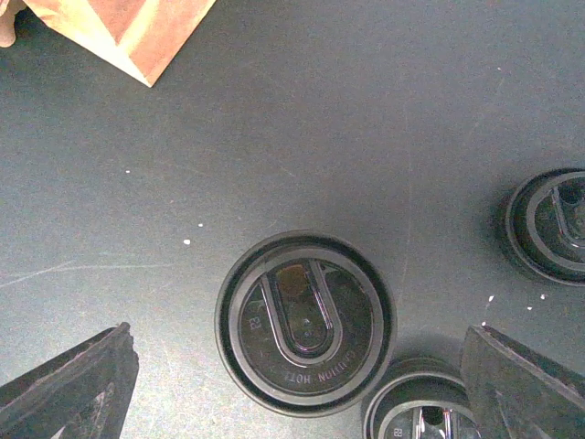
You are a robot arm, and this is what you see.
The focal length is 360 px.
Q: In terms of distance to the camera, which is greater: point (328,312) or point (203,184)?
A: point (203,184)
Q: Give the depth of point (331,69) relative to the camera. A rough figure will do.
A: 312 millimeters
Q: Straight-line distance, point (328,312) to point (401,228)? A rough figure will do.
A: 149 millimeters
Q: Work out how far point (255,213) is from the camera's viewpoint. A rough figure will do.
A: 293 millimeters
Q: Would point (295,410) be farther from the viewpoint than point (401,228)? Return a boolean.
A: false
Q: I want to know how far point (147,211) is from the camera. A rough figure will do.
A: 295 millimeters
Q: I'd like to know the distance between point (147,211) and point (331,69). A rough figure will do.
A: 199 millimeters
